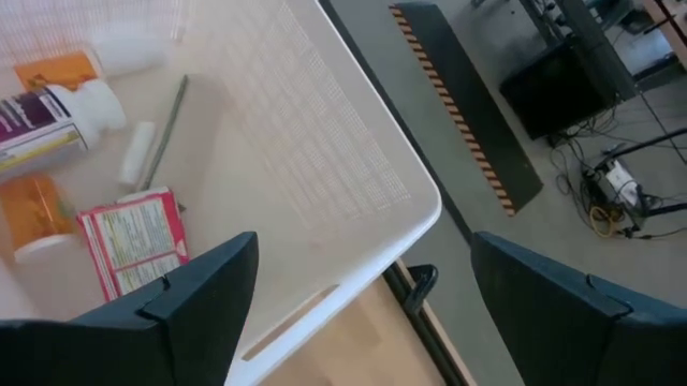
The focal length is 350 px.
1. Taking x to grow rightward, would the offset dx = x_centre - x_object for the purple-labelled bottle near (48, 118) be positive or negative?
positive
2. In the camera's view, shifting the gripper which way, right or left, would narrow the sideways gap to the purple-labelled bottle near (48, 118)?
left
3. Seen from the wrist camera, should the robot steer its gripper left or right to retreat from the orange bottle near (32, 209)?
right
